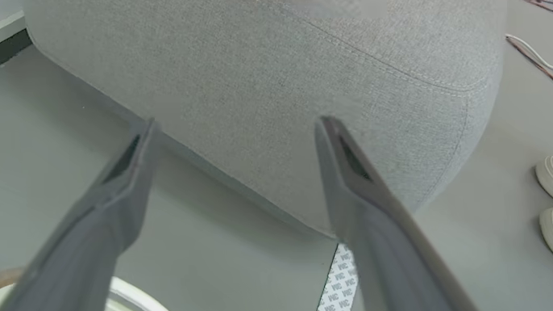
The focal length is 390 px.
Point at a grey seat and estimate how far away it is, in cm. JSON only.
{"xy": [237, 39], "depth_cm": 38.2}
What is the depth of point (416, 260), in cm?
7.3
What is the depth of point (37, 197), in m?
0.523
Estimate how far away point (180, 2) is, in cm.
39.1
